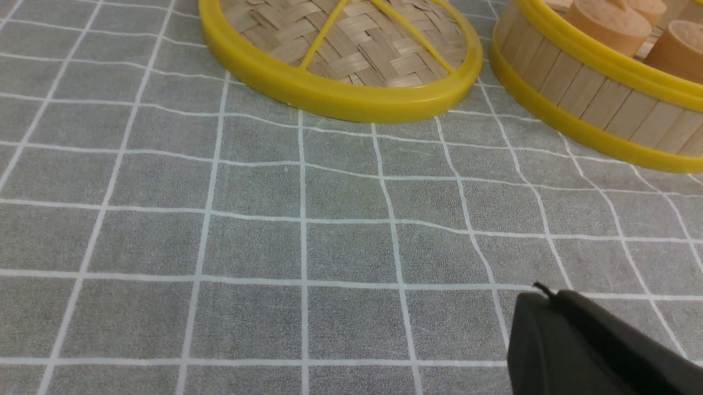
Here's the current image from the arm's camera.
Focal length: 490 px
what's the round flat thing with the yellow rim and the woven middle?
it looks like a woven lid for a basket.
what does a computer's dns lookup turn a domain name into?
an ip address
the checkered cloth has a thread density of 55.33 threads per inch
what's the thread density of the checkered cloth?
55.33 threads per inch
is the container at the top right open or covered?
it's open, and you can see the things inside it.
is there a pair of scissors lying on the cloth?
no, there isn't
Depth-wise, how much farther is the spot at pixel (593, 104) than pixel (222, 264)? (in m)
Depth difference is 0.115 m.
